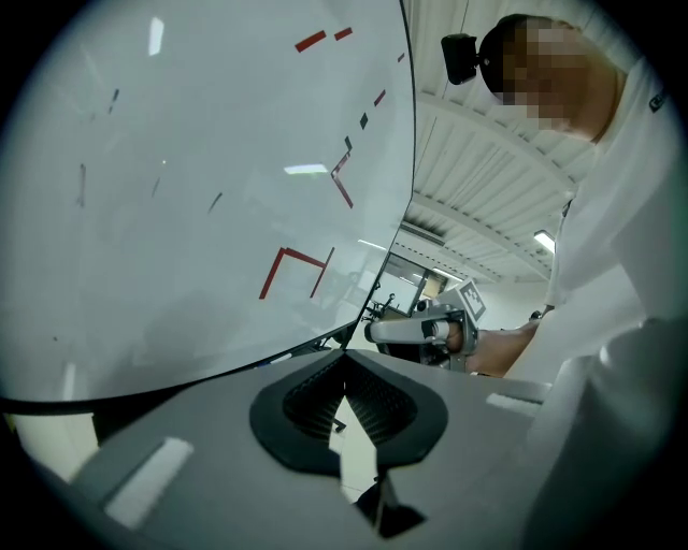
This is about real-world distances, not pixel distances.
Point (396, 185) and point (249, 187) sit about fifty-eight centimetres from each other.
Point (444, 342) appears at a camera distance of nineteen centimetres.
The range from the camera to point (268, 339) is twenty-seven centimetres.
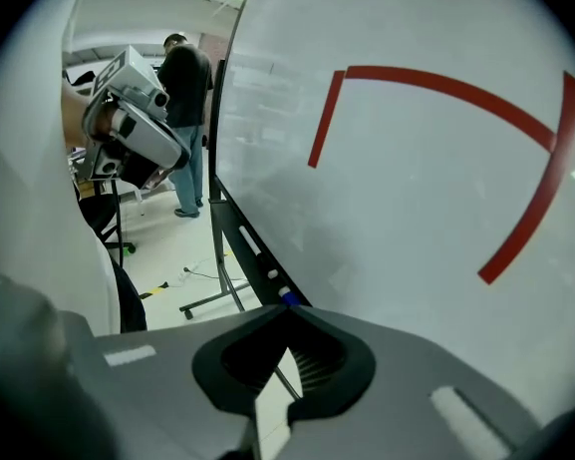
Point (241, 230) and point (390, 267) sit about twenty-two centimetres from each other.
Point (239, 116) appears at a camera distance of twenty-two centimetres.
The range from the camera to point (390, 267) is nine centimetres.
